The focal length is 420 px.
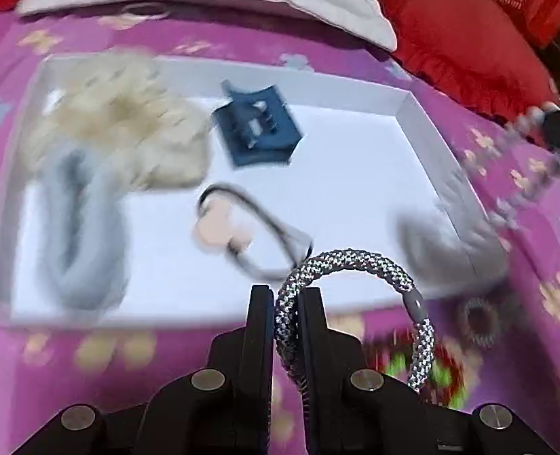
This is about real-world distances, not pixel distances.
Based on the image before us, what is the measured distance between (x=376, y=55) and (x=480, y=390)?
391 mm

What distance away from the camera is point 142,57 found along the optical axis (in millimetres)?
271

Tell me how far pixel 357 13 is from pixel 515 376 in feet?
1.336

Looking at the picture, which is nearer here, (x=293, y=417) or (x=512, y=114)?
(x=293, y=417)

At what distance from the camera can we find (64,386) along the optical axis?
7.12 inches

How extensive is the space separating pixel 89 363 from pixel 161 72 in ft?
0.726

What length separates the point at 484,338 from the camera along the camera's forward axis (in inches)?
10.97

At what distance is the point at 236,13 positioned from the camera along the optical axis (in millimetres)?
442

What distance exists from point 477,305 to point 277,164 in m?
0.189

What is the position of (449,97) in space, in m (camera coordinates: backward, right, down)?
(-0.483, 0.216, -0.163)

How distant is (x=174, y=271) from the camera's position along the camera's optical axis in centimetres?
23.6

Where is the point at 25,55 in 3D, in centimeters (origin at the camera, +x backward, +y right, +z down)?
(-30.1, -22.9, -15.0)

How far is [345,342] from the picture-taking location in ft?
0.311

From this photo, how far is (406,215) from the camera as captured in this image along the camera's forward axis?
0.326m

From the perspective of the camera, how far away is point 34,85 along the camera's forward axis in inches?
9.57

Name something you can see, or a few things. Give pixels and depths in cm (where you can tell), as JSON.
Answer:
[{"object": "grey scrunchie", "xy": [81, 232], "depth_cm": 17.7}, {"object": "silver-grey braided bracelet", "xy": [355, 262]}, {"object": "peach charm", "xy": [233, 225], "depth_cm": 26.2}, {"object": "beads", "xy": [511, 171], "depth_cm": 42.9}, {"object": "cream fluffy scrunchie", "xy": [125, 124], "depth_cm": 25.3}, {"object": "white tray", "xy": [355, 179], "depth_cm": 33.0}]

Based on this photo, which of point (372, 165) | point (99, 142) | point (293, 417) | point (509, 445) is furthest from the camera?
point (372, 165)

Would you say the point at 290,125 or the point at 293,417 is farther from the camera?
the point at 290,125
